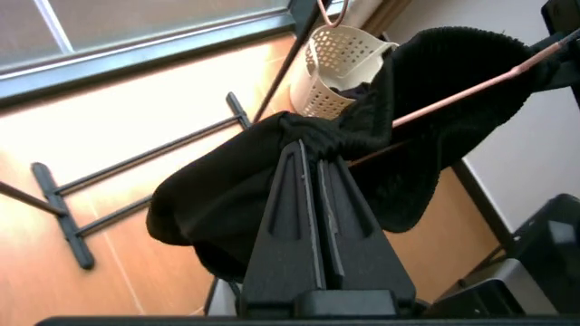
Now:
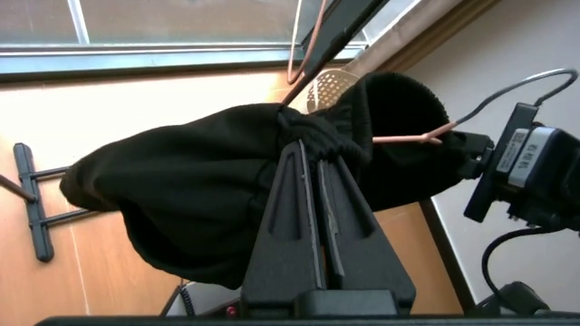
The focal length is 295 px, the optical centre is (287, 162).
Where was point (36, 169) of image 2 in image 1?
[58, 185]
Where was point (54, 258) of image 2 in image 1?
[96, 264]
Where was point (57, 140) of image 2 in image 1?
[70, 154]
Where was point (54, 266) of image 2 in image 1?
[98, 272]
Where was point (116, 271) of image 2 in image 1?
[156, 266]
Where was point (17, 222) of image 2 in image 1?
[54, 237]
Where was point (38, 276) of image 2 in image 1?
[85, 283]
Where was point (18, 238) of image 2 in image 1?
[59, 252]
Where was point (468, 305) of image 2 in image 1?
[503, 238]
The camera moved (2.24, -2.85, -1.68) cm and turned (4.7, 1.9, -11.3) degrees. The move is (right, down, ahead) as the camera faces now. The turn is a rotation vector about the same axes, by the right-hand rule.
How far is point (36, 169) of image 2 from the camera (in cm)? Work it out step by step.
In image 1: (58, 185)
Lens distortion: small
Corrected for the turn = (58, 185) rotated by (-4.7, -1.9, 11.3) degrees = (39, 162)
Shift in y = 162 - 169 = -7 px, too small to triangulate
Depth ≈ 108.6 cm
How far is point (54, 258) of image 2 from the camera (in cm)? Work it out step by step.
In image 1: (96, 264)
Lens distortion: small
Corrected for the turn = (96, 264) rotated by (-4.7, -1.9, 11.3) degrees = (57, 252)
Shift in y = 252 - 258 = -6 px, too small to triangulate
Depth ≈ 101.8 cm
